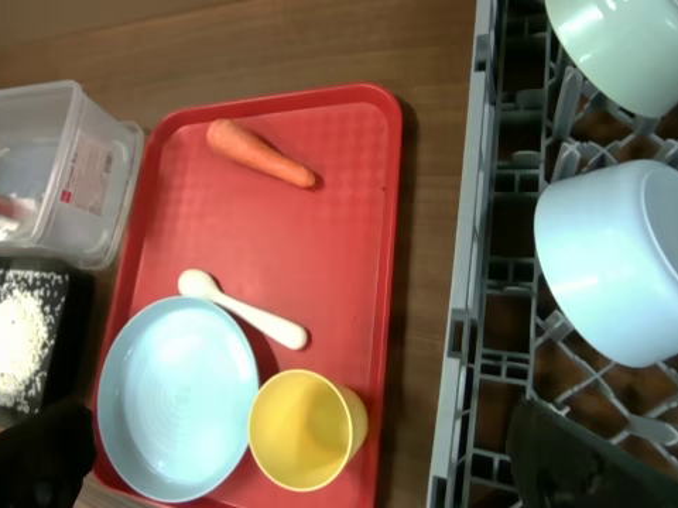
> Am I right that the spot at pixel (x=601, y=292) is closer to the camera than the spot at pixel (x=154, y=67), or not?
yes
> I want to know how far the spot at pixel (x=677, y=126) is from the camera. (in meters) Tell me briefly.
Close to 0.356 meters.
> What is the distance between the camera and the spot at pixel (x=469, y=148) in meters? Tell me briefly.
Maybe 0.301 meters.
> What's the range from the camera to the spot at pixel (x=658, y=69) in meters? Tell me briefly.
Close to 0.277 meters.
> Camera-to-spot at pixel (x=191, y=467) range in meters? Tell me briefly.
Estimated at 0.410 meters.
> how far is it the spot at pixel (x=658, y=69) to the spot at pixel (x=677, y=126)
(in meters) Tell me briefly.
The distance is about 0.102 meters.
